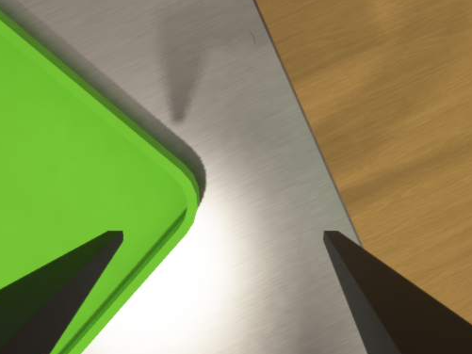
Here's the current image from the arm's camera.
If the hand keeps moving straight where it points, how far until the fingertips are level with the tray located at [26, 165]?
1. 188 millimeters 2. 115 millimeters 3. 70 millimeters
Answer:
3
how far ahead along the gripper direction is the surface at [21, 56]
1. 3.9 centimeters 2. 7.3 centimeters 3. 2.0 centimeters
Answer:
2
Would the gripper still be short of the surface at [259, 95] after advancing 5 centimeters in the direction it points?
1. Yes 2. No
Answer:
1
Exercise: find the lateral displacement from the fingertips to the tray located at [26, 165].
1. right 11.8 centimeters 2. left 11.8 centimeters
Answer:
2
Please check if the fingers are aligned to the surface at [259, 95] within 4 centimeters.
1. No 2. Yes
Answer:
1
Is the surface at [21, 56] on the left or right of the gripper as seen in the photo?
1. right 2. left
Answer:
2
